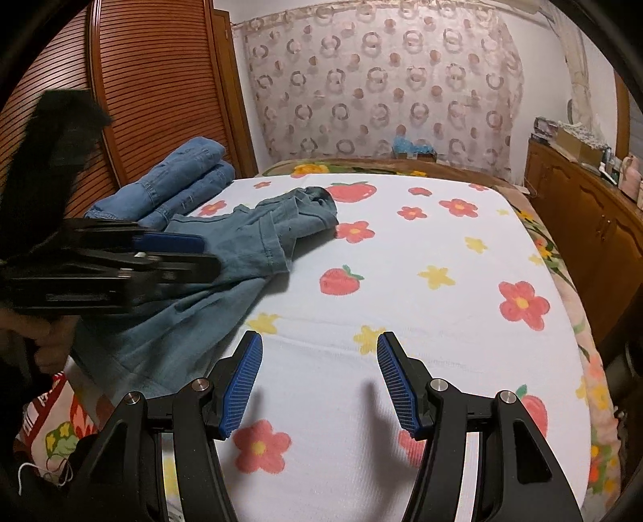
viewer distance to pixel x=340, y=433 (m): 0.11
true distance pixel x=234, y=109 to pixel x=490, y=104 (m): 1.78
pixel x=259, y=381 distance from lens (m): 0.14
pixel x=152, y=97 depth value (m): 0.65
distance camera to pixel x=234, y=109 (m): 1.20
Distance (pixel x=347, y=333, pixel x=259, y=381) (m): 0.07
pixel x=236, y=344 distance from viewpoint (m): 0.17
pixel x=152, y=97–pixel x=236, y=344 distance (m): 1.11
